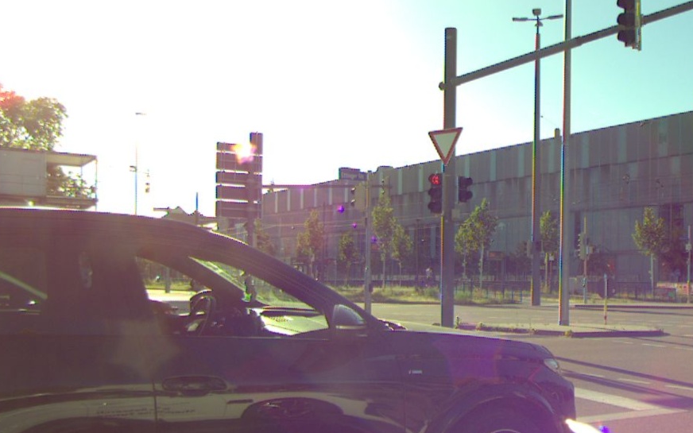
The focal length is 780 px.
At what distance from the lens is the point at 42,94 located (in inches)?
2708

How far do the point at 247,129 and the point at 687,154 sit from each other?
177 feet

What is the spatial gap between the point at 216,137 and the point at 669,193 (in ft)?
181

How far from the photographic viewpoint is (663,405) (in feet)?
25.6

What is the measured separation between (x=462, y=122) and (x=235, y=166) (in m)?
19.1

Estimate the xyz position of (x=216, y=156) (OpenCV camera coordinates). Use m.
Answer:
(-5.34, -2.33, 33.33)

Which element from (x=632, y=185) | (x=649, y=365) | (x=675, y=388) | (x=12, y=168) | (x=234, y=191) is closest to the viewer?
(x=675, y=388)

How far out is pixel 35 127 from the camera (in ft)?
232

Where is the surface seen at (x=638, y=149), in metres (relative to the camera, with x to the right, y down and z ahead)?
(29.76, -6.51, 77.85)

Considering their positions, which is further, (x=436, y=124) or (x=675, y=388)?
(x=436, y=124)

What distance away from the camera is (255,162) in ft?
111

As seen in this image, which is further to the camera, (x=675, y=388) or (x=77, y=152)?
(x=77, y=152)

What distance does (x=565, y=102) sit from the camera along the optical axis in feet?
64.3

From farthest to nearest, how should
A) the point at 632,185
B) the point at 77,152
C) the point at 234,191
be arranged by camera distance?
the point at 632,185
the point at 77,152
the point at 234,191

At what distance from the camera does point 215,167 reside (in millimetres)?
33252

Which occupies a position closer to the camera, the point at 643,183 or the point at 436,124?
the point at 436,124

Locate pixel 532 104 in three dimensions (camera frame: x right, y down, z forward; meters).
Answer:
(9.74, -5.58, 40.47)

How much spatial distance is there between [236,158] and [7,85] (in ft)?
143

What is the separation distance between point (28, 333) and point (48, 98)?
70.7 meters

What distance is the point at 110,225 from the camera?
332 centimetres

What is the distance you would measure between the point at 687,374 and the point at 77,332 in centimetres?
906

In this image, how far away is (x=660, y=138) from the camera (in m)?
76.0

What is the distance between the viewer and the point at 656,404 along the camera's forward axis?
7.92 m
